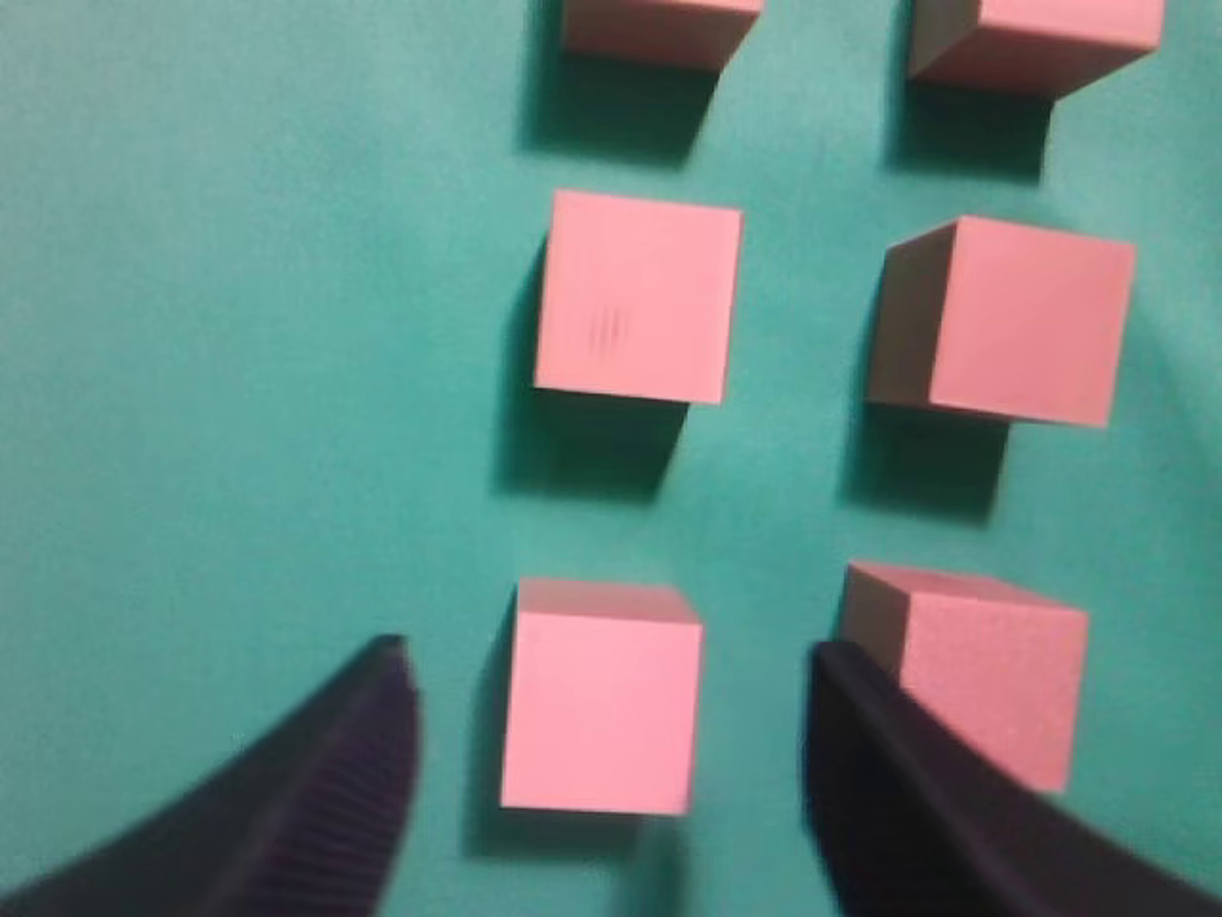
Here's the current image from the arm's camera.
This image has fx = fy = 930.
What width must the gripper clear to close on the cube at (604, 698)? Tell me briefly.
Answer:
Roughly 3.0 cm.
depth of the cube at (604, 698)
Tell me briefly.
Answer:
Maybe 14.5 cm.
